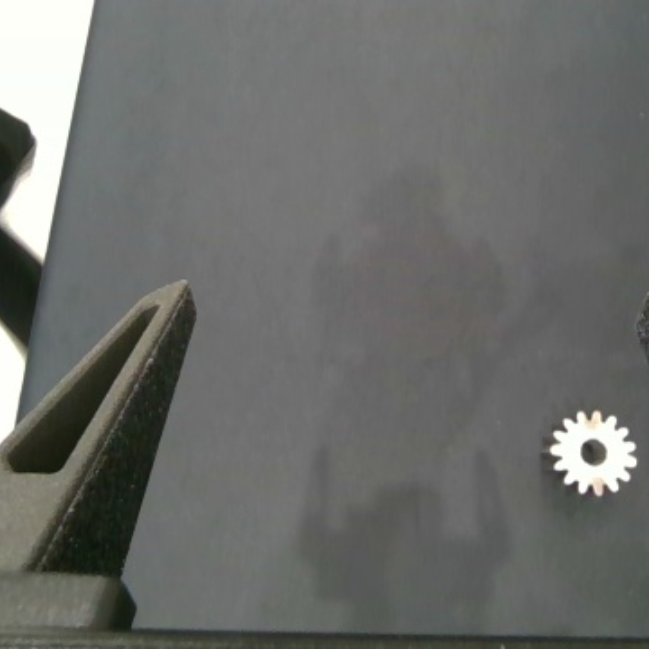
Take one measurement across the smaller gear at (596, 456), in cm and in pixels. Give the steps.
Actual size ≈ 4.8 cm
Edge pixels: (565, 425), (620, 480)
Size in pixels = √((620 - 565)² + (480 - 425)²) = 78 px
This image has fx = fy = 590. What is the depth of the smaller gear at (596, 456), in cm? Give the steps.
Depth = focal length · actual size / size in pixels = 590 · 4.8 / 78 = 36.3 cm
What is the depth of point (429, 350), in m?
0.411
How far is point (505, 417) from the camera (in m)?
0.396
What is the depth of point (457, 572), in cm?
37.3
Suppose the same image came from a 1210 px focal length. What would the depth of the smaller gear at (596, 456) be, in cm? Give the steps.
Depth = focal length · actual size / size in pixels = 1210 · 4.8 / 78 = 74.5 cm
